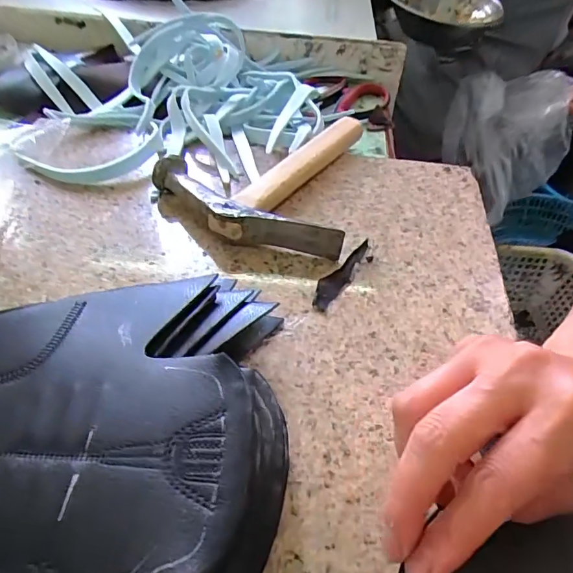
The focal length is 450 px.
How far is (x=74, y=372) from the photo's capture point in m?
0.20

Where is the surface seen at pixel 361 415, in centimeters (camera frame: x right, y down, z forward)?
(3.8, 6.5, 22.8)

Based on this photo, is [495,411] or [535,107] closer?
[495,411]

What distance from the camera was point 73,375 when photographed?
0.646 ft

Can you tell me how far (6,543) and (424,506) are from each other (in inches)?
5.58

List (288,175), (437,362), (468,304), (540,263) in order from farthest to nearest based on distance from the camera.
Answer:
1. (540,263)
2. (288,175)
3. (468,304)
4. (437,362)

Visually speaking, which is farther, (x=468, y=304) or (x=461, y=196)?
(x=461, y=196)

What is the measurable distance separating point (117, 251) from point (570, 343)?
0.877 feet

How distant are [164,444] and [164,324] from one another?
0.207 ft

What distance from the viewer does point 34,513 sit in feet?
0.51

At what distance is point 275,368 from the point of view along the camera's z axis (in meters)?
0.24

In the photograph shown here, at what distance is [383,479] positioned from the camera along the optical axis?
0.21 meters

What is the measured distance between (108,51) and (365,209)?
16.24 inches

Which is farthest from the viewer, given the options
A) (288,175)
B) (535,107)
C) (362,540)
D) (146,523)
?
(535,107)

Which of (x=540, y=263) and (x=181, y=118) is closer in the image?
(x=181, y=118)

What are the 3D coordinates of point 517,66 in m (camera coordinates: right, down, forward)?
(0.509, -0.484, 0.999)

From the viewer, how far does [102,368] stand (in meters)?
0.20

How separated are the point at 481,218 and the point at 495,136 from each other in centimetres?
58.8

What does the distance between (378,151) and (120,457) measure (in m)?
0.37

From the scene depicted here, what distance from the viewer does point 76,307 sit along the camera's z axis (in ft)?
0.75

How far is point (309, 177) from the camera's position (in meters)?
0.35

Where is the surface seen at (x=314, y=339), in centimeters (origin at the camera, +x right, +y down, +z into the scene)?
(1.6, 3.0, 25.8)

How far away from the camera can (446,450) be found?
0.16 m
